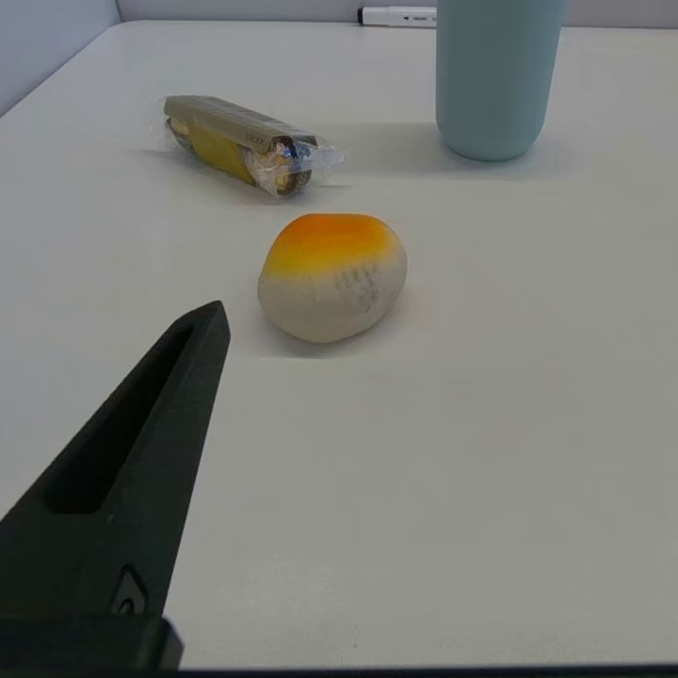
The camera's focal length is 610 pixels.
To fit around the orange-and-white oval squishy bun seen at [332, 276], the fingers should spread 6.0 cm.
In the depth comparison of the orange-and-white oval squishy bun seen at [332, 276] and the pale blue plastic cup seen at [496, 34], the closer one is the orange-and-white oval squishy bun.
